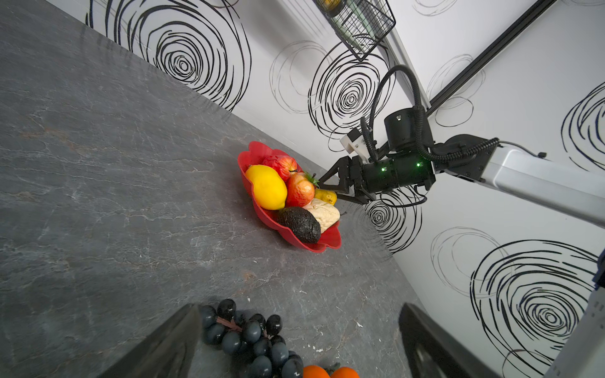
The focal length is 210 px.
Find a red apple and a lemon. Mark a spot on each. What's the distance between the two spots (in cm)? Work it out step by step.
Red apple: at (301, 183), depth ≈ 38.0 cm
Lemon: at (269, 185), depth ≈ 35.6 cm
Difference across the image ≈ 5.3 cm
Depth difference = 38.0 - 35.6 = 2.4 cm
Straight-line distance = sqrt(difference across the image^2 + depth difference^2) = sqrt(5.3^2 + 2.4^2) = 5.8 cm
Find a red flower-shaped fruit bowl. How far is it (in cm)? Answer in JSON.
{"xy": [253, 156], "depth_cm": 40.5}
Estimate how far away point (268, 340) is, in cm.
20.7
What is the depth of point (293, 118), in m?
0.70
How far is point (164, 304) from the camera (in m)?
0.20
